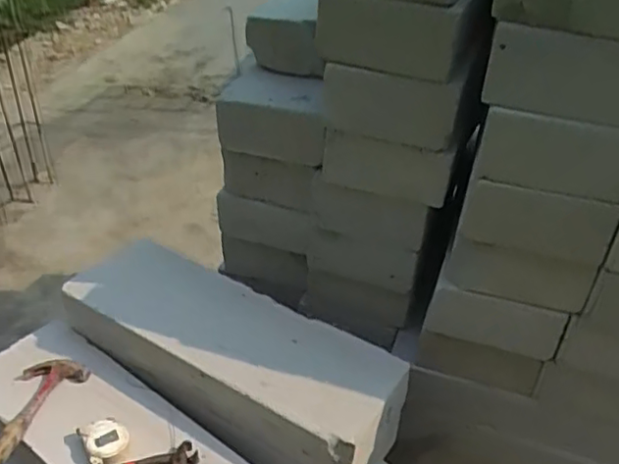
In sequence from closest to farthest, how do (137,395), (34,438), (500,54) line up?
(500,54)
(34,438)
(137,395)

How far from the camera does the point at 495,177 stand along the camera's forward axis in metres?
0.864

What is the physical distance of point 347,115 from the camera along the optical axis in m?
1.004

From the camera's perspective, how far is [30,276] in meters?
2.355

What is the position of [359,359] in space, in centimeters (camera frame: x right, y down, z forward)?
(7.9, 20.3, 98.7)

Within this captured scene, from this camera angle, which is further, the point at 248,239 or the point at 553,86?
the point at 248,239

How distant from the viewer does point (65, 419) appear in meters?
1.011

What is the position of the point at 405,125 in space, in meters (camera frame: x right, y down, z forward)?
(0.146, -0.162, 0.964)

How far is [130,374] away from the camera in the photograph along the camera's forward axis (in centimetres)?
111.3

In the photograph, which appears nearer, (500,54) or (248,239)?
(500,54)

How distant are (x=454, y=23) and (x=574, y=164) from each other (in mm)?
238

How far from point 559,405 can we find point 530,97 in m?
0.552

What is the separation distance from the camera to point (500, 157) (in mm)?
849

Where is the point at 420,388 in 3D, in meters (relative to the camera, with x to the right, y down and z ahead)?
(0.208, 0.294, 1.164)

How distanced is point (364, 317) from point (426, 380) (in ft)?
0.559

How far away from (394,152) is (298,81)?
0.264m

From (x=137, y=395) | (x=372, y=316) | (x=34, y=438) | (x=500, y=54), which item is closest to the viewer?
(x=500, y=54)

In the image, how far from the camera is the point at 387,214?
1.048 meters

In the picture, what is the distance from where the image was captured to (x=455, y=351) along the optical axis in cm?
107.0

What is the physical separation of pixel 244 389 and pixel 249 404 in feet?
0.089

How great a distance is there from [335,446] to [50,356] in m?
0.574

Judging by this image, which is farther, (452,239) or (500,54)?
(452,239)

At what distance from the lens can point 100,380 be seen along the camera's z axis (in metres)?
1.096
